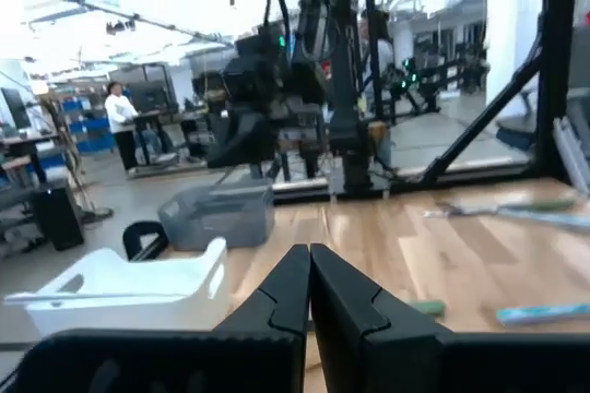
In the left-right direction, how far is the teal-striped handle at (519,316) from the fingers, in inches?
=> 8.3 in to the right.
How far ahead, along the approach direction, is the teal-striped handle at (519,316) from the gripper fingers, in inches?
=> Approximately 6.8 in.
The teal-striped handle at (519,316): does the gripper go up or down in its camera picture to point straight at it?
=> Go down.
